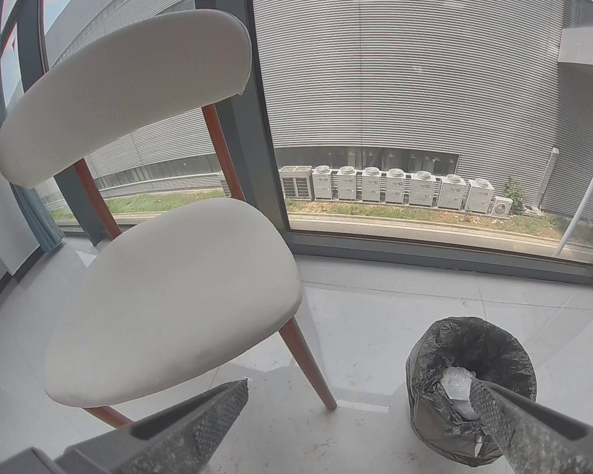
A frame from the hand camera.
**Question:** Is the spot at (x=335, y=468) nearer the camera than the spot at (x=481, y=297) is? Yes or no?
**Answer:** Yes.

**Question:** Now determine: the spot at (x=221, y=134) or the spot at (x=182, y=236), which is farther from the camera?
**Answer:** I'd go with the spot at (x=221, y=134).

**Question:** What is the Euclidean distance between the spot at (x=221, y=134) and the spot at (x=323, y=273)? Give it in inches.
**Answer:** I get 22.7 inches.

**Question:** Now determine: the spot at (x=355, y=302) or the spot at (x=323, y=273), which is farther from the camera?
**Answer:** The spot at (x=323, y=273) is further.

**Question:** Please verify whether the lens is less than 10 inches from the spot at (x=556, y=232). Yes or no?
**Answer:** No.

**Question:** What is the distance between the spot at (x=355, y=302) and the spot at (x=556, y=232), measured point to point? Give it in inches.
**Answer:** About 33.1 inches, straight-line.

